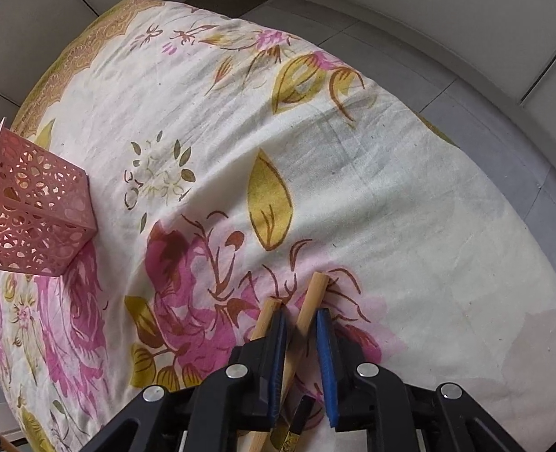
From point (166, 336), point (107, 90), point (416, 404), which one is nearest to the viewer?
point (416, 404)

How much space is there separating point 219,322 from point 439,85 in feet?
2.018

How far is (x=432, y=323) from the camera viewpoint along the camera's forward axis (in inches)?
4.19

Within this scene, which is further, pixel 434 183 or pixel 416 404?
pixel 434 183

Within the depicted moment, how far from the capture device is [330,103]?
14.3cm

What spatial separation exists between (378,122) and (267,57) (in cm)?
9.3

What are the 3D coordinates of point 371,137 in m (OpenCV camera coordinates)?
(0.049, -0.048, 0.134)

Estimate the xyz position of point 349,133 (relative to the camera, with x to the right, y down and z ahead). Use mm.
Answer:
(37, -50, 137)

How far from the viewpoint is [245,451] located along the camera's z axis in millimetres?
112

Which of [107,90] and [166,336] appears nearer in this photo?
[166,336]

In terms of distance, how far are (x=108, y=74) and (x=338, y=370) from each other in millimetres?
333

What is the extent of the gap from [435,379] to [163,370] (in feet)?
0.495

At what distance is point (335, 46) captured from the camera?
1.755 feet

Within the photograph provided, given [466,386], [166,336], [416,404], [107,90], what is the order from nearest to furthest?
1. [416,404]
2. [466,386]
3. [166,336]
4. [107,90]

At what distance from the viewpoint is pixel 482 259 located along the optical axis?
0.105 m

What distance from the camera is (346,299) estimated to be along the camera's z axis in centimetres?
12.0

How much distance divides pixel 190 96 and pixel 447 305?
206mm

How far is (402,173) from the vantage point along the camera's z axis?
0.125 m

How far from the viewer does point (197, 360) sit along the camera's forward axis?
0.432ft

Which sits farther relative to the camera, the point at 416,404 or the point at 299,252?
the point at 299,252

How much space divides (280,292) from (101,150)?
193 millimetres

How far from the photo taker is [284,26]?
59.0 cm

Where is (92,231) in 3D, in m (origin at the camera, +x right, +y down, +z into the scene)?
(-0.139, 0.000, 0.168)
